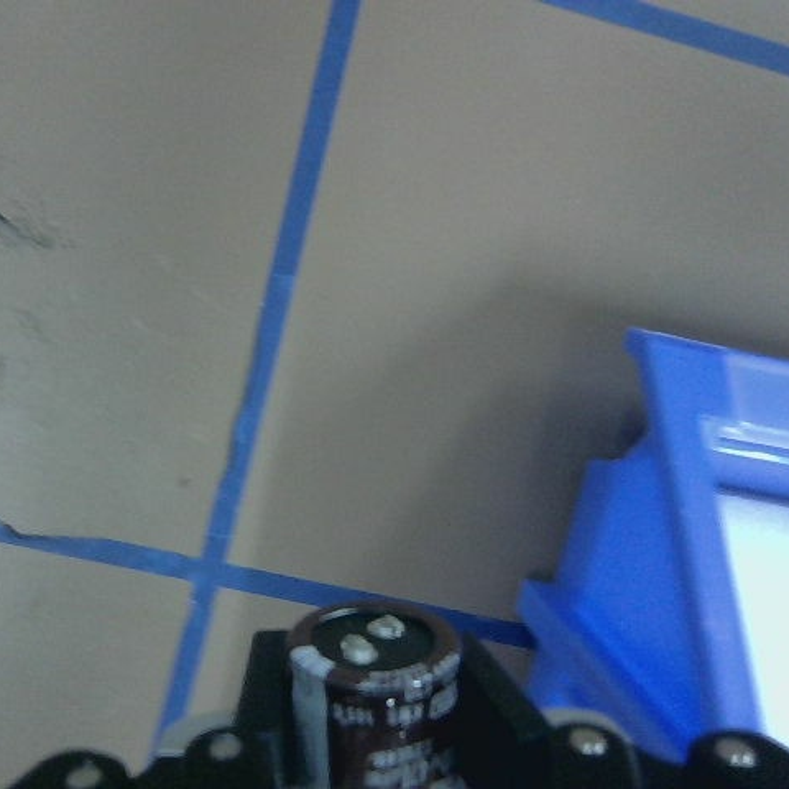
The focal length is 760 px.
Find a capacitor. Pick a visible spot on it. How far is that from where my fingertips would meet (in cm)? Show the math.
Where the fingertips would meet: at (367, 675), depth: about 16.0 cm
Capacitor: at (373, 661), depth: about 12.4 cm
Forward = object depth - fingertip depth = 12.4 - 16.0 = -3.6 cm
Right of the fingertips: about -0.1 cm
Down from the fingertips: about -1.5 cm
Distance = sqrt(forward^2 + right^2 + down^2) = sqrt((-3.6)^2 + (-0.1)^2 + (-1.5)^2) = 3.9 cm
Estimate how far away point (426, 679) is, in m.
0.12
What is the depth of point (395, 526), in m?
0.31
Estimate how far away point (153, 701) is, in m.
0.31
